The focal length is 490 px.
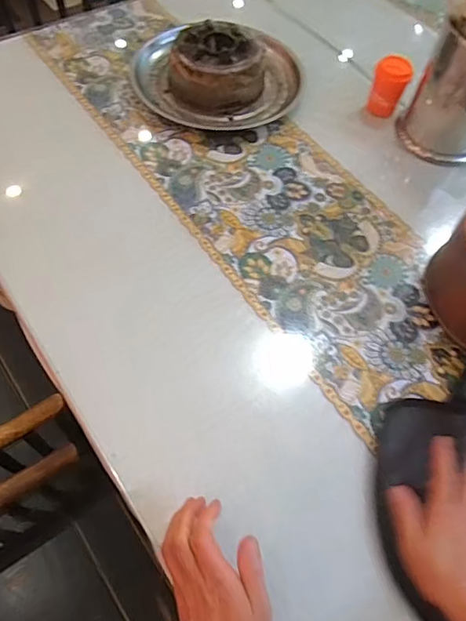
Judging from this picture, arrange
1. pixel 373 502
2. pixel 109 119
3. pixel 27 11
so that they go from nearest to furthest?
pixel 373 502 → pixel 109 119 → pixel 27 11

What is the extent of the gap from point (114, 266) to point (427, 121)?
1.758 feet

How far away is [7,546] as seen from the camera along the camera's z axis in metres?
0.743

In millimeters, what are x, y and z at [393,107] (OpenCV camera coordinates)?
(257, -326, 782)

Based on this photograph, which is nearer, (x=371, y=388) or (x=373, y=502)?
(x=373, y=502)

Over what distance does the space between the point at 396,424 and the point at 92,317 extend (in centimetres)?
36.3

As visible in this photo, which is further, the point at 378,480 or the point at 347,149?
the point at 347,149

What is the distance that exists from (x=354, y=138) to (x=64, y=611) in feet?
2.807

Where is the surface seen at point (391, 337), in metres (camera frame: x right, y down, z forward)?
(0.192, 0.033, 0.589)

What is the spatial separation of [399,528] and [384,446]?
0.269 feet

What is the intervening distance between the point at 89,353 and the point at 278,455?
238mm

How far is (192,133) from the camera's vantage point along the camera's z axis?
2.476ft

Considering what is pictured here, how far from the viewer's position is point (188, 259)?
0.626 metres

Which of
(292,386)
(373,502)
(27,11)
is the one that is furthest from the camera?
(27,11)

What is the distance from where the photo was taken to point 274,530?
0.482 metres

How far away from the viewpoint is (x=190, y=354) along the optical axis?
55.9 centimetres

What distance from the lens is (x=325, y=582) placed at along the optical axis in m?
0.464

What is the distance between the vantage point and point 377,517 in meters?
0.485

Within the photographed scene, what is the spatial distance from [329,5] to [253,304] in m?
0.772

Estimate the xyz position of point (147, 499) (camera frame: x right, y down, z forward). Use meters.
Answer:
(-0.084, 0.186, 0.480)

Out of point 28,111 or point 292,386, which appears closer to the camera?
point 292,386

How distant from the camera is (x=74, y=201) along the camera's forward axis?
67.4 centimetres

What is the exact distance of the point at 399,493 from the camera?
0.476 m
